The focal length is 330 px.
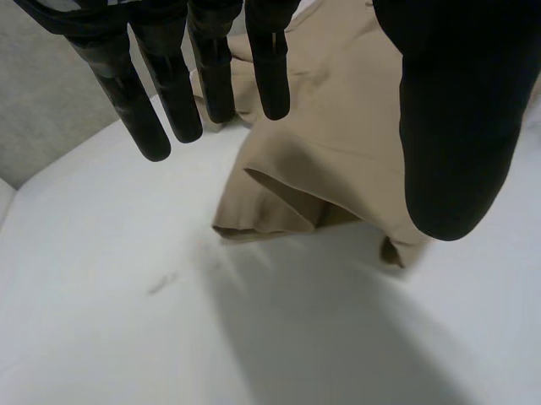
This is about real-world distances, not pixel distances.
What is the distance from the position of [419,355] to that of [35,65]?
0.756 m

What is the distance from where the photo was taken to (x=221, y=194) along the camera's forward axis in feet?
1.022

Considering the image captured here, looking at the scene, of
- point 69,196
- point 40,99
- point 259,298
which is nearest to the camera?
point 259,298

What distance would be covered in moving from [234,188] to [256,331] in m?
0.117

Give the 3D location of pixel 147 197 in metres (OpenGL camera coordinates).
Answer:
(-0.138, 0.008, -0.369)

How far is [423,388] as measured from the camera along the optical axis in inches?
5.69

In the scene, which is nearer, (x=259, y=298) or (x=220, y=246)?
(x=259, y=298)

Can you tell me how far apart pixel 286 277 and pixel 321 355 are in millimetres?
55

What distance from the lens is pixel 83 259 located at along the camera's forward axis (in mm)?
337

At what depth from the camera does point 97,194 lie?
44.4cm

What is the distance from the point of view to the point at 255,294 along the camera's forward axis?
213 millimetres

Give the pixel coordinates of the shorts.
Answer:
(338,143)

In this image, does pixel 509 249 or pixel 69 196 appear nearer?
pixel 509 249

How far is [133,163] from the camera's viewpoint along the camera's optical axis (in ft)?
1.529

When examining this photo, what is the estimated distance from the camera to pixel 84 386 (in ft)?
0.717

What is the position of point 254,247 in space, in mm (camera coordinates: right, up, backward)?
(-12, -31, -242)

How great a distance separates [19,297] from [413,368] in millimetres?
377

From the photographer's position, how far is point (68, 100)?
656 mm
